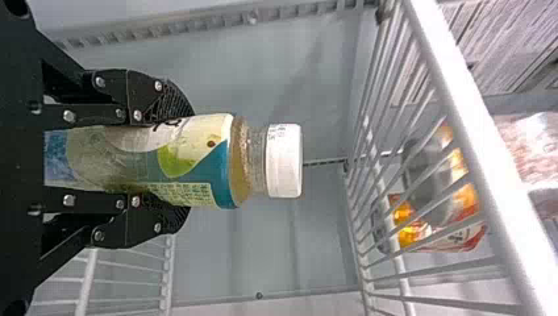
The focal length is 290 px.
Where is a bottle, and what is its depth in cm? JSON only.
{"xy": [204, 161], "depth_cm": 14.2}
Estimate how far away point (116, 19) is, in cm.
20.7
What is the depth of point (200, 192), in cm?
14.8
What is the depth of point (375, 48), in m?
0.232
